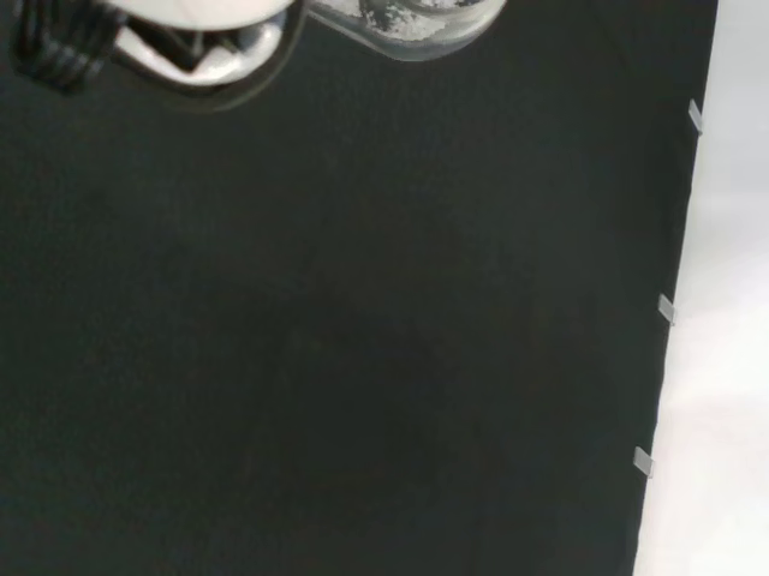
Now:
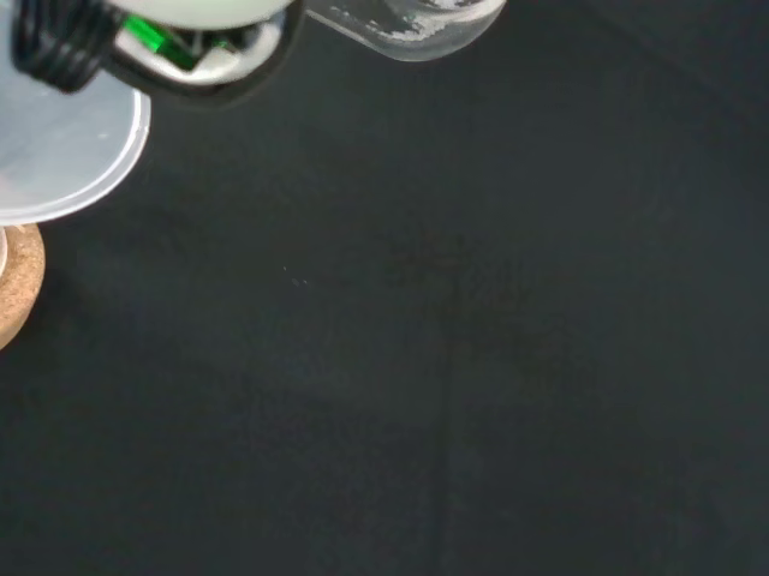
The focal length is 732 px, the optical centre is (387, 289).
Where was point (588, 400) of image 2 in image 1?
[432, 316]
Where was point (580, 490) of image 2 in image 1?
[401, 396]
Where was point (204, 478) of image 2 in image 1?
[24, 285]
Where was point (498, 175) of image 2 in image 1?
[419, 66]
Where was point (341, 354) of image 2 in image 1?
[212, 198]
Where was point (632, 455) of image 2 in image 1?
[454, 376]
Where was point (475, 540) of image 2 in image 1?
[293, 420]
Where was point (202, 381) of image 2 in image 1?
[48, 176]
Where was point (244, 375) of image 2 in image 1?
[98, 185]
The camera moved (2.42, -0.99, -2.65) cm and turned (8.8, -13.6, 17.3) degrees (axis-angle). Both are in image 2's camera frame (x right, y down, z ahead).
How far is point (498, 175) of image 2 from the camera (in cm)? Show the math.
In image 1: (419, 66)
Lens distortion: small
Corrected for the turn = (419, 66) rotated by (-8.8, 13.6, -17.3) degrees = (540, 153)
Disparity in x = 540 - 498 = 42 px
Pixels from centre = 540 - 387 = 153 px
Depth = (focal length * move right - pixels from centre * move ahead) / disparity = (732 * 2.42 - 153 * (-2.65)) / 42 = (1771.44 - (-405.45)) / 42 = 2176.89 / 42 = 51.8 cm
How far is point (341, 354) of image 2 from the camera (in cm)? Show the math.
In image 1: (212, 198)
Lens distortion: small
Corrected for the turn = (212, 198) rotated by (-8.8, 13.6, -17.3) degrees = (385, 339)
Disparity in x = 385 - 341 = 44 px
Pixels from centre = 385 - 387 = -2 px
Depth = (focal length * move right - pixels from centre * move ahead) / disparity = (732 * 2.42 - (-2) * (-2.65)) / 44 = (1771.44 - 5.3) / 44 = 1766.14 / 44 = 40.1 cm
